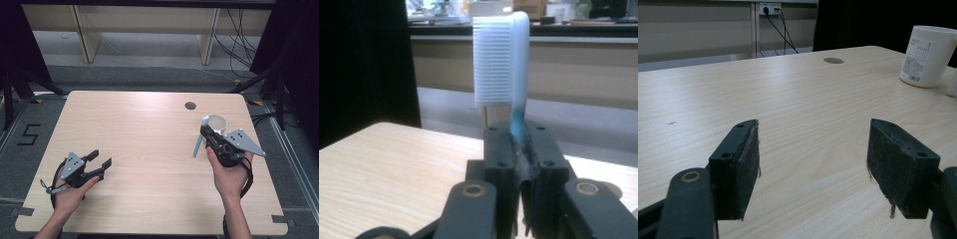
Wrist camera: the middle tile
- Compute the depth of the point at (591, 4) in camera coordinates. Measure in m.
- Estimated at 1.799 meters.
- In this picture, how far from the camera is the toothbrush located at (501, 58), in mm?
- The toothbrush located at (501, 58) sits about 93 millimeters away.
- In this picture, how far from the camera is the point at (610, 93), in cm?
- Approximately 149.2 centimeters.
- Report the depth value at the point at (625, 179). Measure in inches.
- Somewhere near 16.7 inches.
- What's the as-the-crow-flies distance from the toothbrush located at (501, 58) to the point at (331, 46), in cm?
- Just about 156.7 centimeters.
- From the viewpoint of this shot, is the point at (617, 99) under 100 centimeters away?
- No
